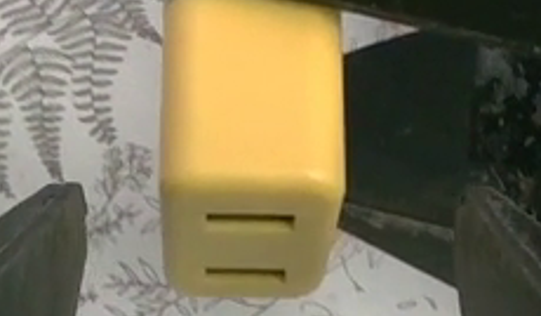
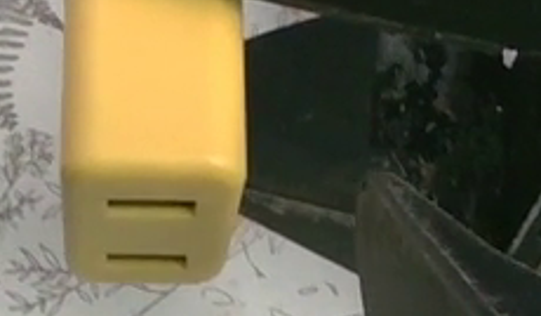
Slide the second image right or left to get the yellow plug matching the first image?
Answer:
right
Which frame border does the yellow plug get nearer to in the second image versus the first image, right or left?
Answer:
left
